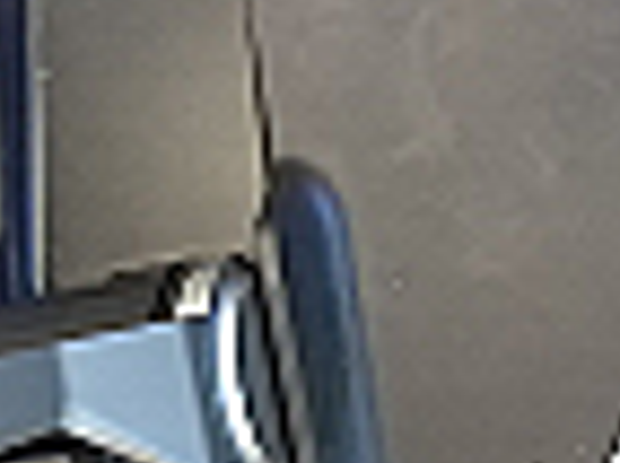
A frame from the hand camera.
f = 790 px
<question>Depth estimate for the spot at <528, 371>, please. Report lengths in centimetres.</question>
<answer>38.3 cm</answer>
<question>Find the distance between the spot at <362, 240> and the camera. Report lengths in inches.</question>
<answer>16.4 in</answer>
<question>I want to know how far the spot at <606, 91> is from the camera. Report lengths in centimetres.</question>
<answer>39.7 cm</answer>
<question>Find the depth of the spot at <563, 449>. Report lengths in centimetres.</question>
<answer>37.3 cm</answer>
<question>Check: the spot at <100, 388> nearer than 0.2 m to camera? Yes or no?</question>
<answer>no</answer>
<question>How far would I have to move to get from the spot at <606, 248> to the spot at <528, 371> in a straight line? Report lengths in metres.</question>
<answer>0.069 m</answer>
